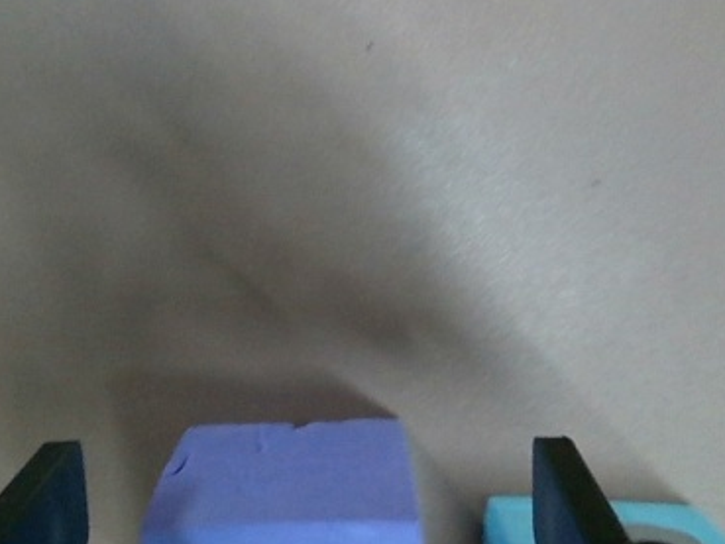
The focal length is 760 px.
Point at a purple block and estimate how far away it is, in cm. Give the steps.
Pixel: (283, 529)
Opposite edges: (143, 537), (418, 529)
Size in pixels = sqrt((418 - 143)^2 + (537 - 529)^2) = 275 px
Physical size ≈ 5.6 cm
Depth = focal length * physical size / size in pixels = 760 * 5.6 / 275 = 15.5 cm
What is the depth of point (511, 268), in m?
0.210
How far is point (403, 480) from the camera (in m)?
0.171
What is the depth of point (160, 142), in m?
0.205
